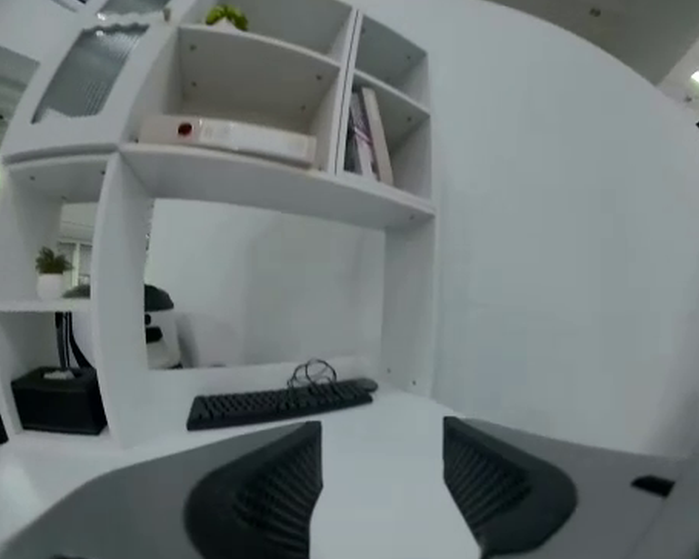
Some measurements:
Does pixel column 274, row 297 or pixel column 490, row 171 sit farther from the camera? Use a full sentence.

When pixel column 274, row 297 and pixel column 490, row 171 are compared by camera distance, the farther is pixel column 274, row 297.

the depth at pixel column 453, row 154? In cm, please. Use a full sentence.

From where the picture was taken, pixel column 453, row 154 is about 79.2 centimeters away.

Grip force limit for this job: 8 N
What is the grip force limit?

The grip force limit is 8 N.

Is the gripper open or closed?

The gripper is open.

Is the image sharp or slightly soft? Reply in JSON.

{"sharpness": "slightly soft"}

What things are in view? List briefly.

Shelves, plants, books, keyboard with cable, black box

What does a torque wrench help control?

How tightly a bolt is turned

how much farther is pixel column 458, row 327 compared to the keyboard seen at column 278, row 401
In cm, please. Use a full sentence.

The range offset of pixel column 458, row 327 beyond the keyboard seen at column 278, row 401 is 25.9 centimeters.

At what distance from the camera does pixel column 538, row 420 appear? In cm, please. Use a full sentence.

The estimated depth of pixel column 538, row 420 from the camera is 58.5 centimeters.

